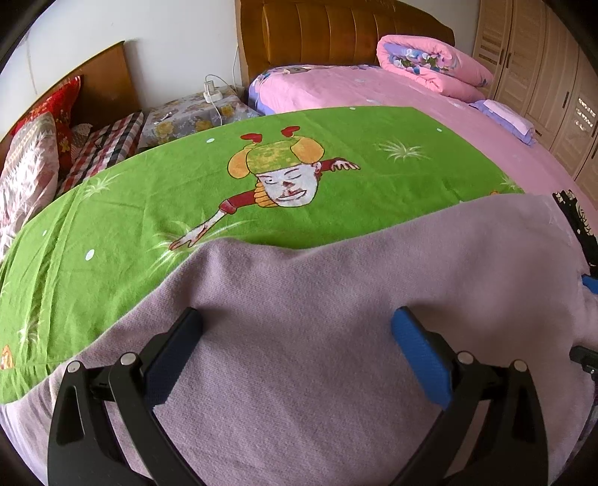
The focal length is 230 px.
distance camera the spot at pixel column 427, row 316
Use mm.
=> 105 mm
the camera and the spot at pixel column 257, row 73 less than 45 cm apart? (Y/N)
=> N
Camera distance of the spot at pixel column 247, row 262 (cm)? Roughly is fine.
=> 12 cm
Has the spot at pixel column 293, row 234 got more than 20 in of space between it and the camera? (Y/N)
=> N
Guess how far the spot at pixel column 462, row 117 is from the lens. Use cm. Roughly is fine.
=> 64 cm
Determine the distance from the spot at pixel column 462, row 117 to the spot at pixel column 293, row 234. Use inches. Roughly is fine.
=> 38 in
